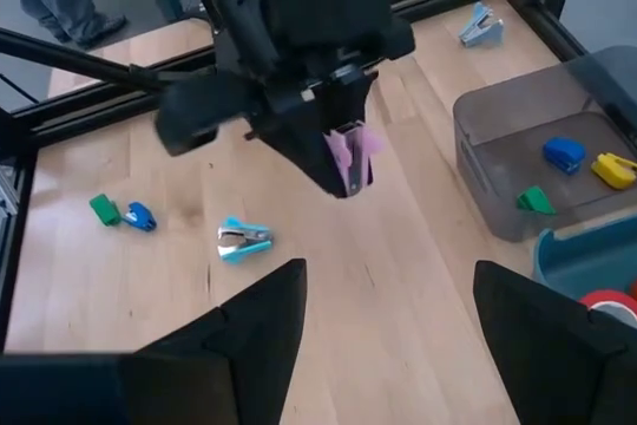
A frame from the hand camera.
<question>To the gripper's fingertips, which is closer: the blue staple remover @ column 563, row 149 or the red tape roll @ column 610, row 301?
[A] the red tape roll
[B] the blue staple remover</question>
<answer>A</answer>
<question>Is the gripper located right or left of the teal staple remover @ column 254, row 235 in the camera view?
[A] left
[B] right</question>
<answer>B</answer>
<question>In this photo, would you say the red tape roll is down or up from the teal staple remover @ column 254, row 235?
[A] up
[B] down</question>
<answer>B</answer>
